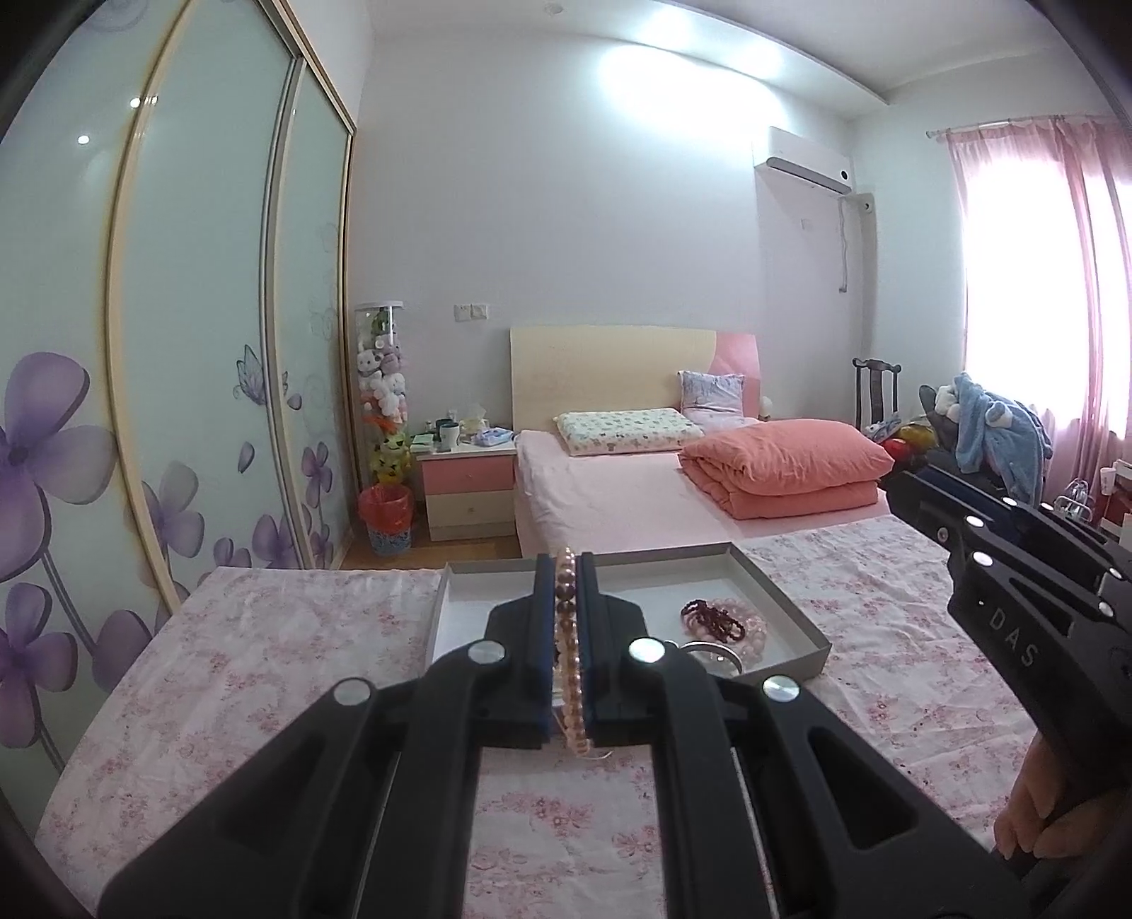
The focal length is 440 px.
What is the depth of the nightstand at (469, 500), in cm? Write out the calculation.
Real span ≈ 46.6 cm
Edges: (465, 444), (473, 538)
Span in pixels = sqrt((473 - 465)^2 + (538 - 444)^2) = 94 px
Depth = focal length * real span / span in pixels = 440 * 46.6 / 94 = 218.1 cm
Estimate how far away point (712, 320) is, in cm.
241.5
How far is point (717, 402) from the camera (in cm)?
230.4
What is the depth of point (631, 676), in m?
0.070
